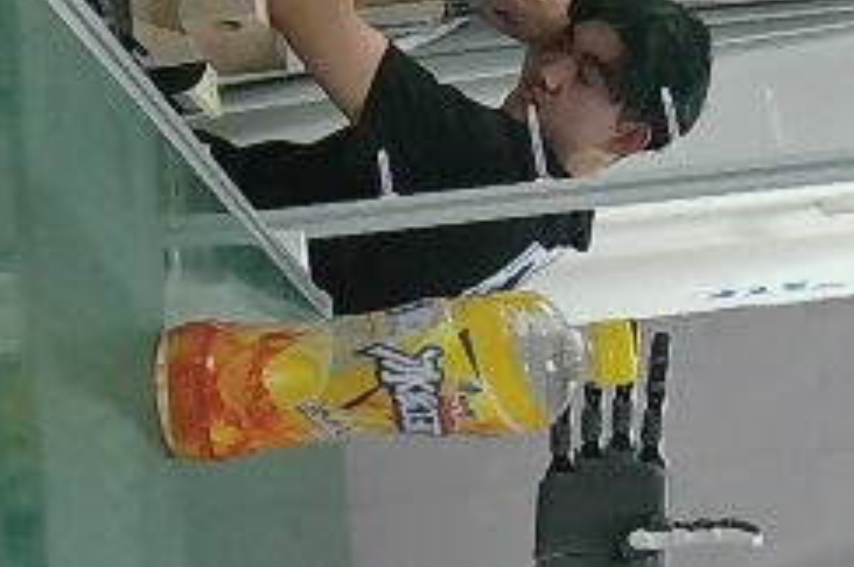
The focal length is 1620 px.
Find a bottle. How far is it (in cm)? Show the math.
Location: (372, 379)
Edge pixels: (388, 313), (400, 432)
Size in pixels = √((400 - 388)² + (432 - 313)²) = 120 px
True size ≈ 5.7 cm
Depth = focal length · true size / size in pixels = 1620 · 5.7 / 120 = 77.0 cm
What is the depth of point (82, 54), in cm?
65.6
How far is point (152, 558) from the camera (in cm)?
69.7
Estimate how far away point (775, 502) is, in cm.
169.0
